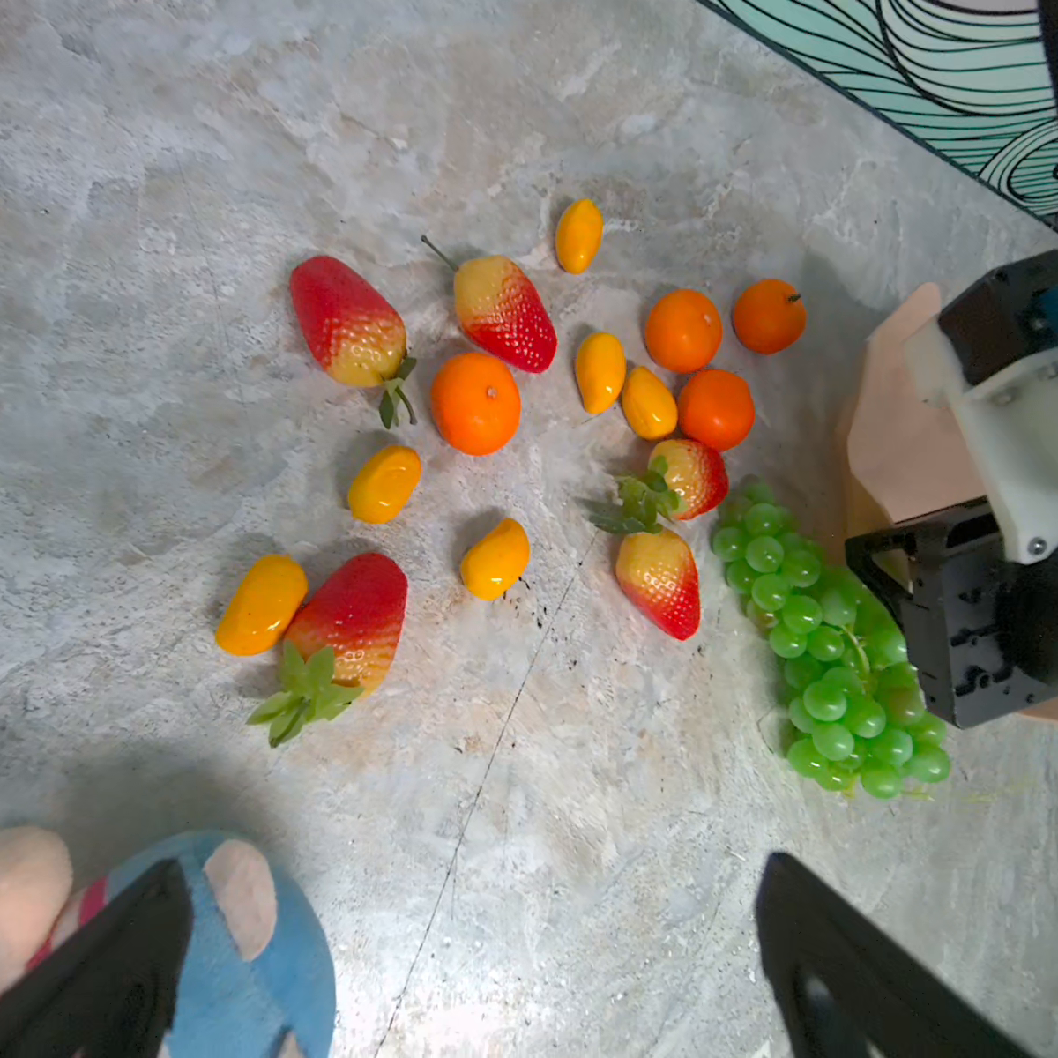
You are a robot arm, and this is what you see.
width of the tangerine at column 473, row 398 in scene (m): 0.040
